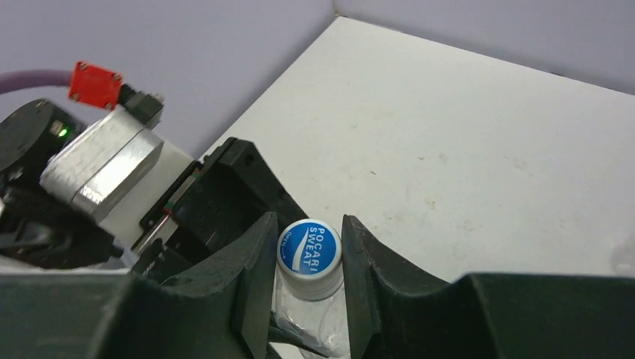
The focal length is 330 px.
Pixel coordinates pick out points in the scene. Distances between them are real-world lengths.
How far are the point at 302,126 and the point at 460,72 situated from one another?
357 millimetres

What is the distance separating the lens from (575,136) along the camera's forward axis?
53.5 cm

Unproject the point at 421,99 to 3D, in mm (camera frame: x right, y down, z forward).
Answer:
(222, -165, 674)

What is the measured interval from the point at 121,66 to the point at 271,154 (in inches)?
13.15

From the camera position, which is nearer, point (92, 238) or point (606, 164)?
point (92, 238)

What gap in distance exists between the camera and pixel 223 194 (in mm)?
201

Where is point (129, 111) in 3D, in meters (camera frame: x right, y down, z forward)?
(-0.084, -0.031, 0.145)

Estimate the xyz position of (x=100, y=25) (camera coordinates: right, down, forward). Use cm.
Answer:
(-37.0, -26.4, 55.3)

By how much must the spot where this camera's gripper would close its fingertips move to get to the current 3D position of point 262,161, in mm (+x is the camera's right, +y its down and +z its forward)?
(-30, -29, 55)

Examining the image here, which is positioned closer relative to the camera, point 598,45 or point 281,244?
point 281,244

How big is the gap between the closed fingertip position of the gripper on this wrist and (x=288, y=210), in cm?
6.7

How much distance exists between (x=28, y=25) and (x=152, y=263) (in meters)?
0.563

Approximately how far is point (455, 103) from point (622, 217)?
31.9cm

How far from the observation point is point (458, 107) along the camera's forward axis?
25.10 inches

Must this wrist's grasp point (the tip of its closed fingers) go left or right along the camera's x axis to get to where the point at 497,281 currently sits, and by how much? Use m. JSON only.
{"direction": "right", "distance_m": 0.022}

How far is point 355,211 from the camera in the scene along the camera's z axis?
600mm

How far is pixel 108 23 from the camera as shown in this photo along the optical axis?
1.839 ft

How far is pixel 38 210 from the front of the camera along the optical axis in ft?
0.637

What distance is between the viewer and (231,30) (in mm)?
726

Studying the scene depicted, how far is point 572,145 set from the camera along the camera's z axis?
53.0 cm

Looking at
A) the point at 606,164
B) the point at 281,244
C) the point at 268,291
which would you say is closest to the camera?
the point at 268,291

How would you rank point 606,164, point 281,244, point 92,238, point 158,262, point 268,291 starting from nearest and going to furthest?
1. point 268,291
2. point 281,244
3. point 158,262
4. point 92,238
5. point 606,164

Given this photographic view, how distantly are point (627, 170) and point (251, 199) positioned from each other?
0.582m

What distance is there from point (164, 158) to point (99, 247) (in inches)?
4.96

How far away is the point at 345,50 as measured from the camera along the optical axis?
827mm

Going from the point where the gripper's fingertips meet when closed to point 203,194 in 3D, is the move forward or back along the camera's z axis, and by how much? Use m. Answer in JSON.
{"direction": "forward", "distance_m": 0.040}

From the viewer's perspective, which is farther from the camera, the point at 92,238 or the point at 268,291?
the point at 92,238
